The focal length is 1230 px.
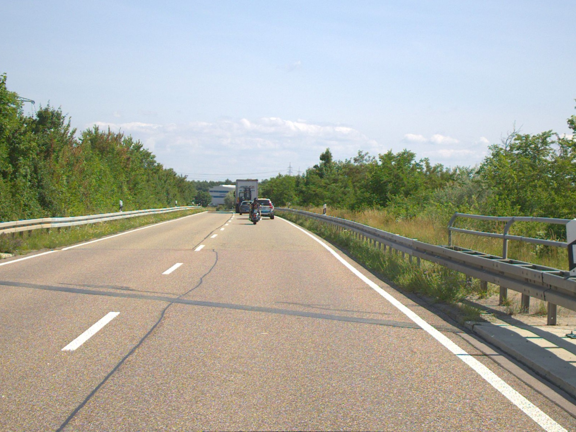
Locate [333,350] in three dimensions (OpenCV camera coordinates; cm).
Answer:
(46, 135, 1243)

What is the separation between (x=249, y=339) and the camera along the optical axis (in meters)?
13.4

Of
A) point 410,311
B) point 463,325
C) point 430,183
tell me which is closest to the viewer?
point 463,325

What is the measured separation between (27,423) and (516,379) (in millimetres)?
4336

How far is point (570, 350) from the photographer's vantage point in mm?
12017

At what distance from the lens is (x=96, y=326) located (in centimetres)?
1454

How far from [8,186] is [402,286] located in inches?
1170

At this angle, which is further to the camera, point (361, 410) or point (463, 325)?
point (463, 325)

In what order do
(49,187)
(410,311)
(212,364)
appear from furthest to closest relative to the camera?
1. (49,187)
2. (410,311)
3. (212,364)

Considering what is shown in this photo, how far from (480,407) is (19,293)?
462 inches

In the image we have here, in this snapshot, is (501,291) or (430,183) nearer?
(501,291)

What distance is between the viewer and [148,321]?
49.8 feet

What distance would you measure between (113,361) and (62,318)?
4.26 m

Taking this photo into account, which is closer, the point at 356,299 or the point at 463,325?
the point at 463,325

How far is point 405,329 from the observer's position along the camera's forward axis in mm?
14613

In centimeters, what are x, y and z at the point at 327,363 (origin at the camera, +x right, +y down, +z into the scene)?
(36, 135, 1134)

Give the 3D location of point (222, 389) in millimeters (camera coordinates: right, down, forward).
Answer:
(-525, 1380, 9885)

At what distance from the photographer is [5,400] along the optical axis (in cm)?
921

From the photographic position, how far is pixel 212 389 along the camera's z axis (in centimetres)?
984

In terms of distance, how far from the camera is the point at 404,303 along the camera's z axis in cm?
1842

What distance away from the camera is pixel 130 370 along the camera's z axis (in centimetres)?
1080

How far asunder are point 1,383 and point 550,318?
751cm

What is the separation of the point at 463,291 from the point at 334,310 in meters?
1.84
